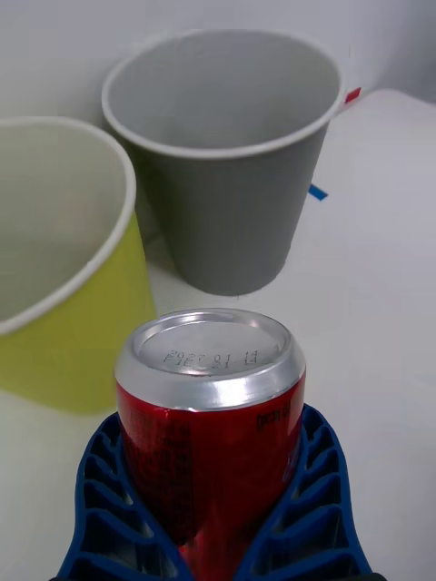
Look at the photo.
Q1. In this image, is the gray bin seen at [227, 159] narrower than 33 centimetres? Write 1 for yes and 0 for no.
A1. 1

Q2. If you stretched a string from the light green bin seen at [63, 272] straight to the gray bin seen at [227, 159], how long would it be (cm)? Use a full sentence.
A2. The light green bin seen at [63, 272] and the gray bin seen at [227, 159] are 24.1 centimetres apart.

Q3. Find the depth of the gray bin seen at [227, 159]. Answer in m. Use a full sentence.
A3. The camera sees the gray bin seen at [227, 159] at a depth of 0.257 metres.

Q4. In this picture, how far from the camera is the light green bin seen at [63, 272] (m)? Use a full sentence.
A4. Relative to the camera, the light green bin seen at [63, 272] sits at a depth of 0.399 metres.

